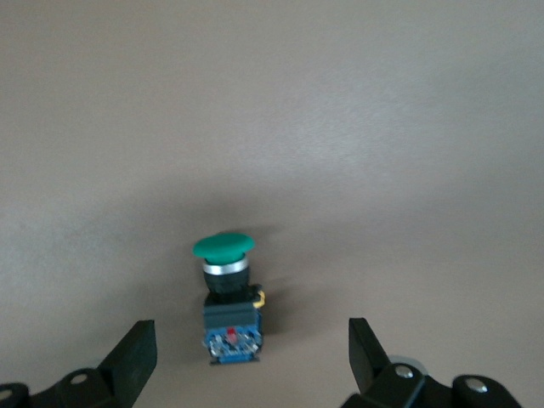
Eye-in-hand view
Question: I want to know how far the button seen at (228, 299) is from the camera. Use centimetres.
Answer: 20.3 centimetres

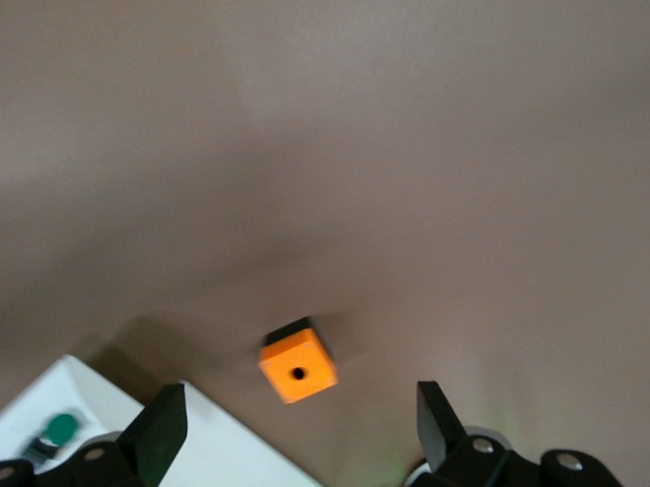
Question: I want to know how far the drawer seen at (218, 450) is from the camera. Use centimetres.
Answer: 53.3 centimetres

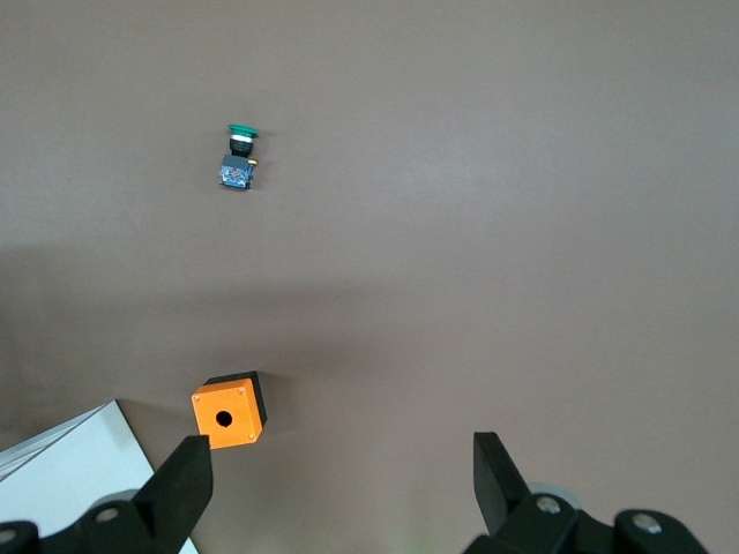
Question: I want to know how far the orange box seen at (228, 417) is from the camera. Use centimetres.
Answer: 59.2 centimetres

